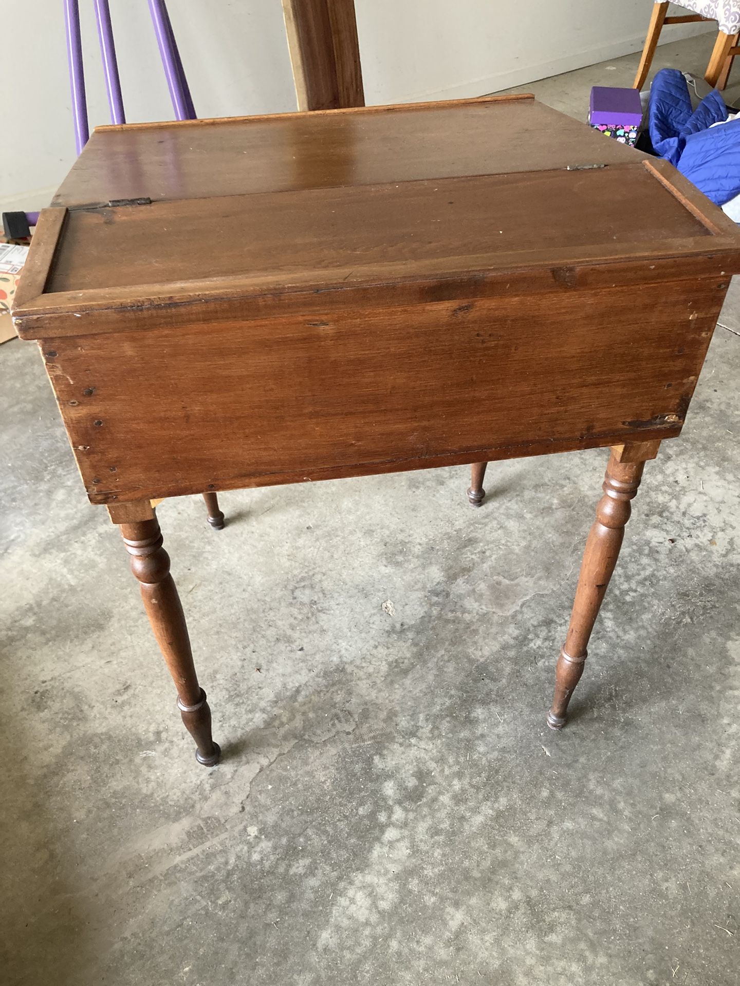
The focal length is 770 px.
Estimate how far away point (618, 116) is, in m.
3.268
